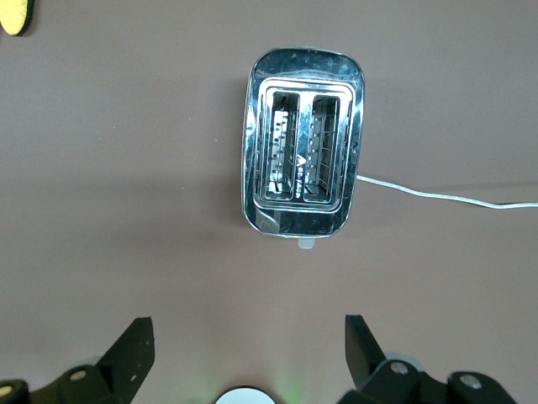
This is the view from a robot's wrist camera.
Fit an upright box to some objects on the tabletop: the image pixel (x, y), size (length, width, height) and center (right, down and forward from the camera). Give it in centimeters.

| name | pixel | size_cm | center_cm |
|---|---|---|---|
| silver metal toaster | [303, 126] | [24.2, 15.1, 18.2] | [4.3, -8.7, 51.2] |

